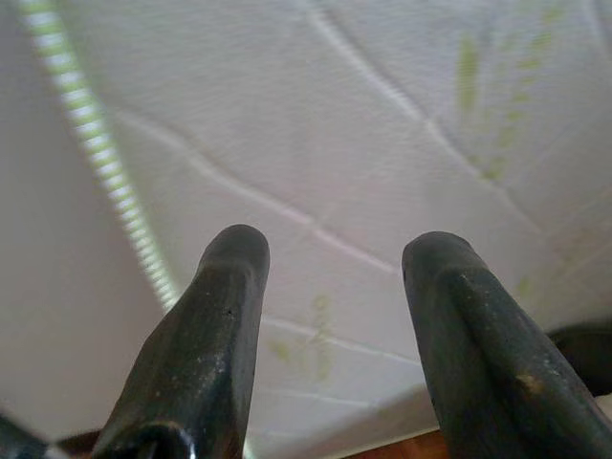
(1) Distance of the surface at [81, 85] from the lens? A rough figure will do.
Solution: The depth is 20 centimeters.
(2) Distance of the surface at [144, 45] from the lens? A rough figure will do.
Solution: The depth is 19 centimeters.
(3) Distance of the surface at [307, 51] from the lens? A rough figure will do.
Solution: The depth is 21 centimeters.
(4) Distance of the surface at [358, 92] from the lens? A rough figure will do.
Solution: The depth is 23 centimeters.
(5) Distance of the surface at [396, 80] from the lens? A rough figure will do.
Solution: The depth is 23 centimeters.
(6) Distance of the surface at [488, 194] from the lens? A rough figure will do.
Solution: The depth is 31 centimeters.
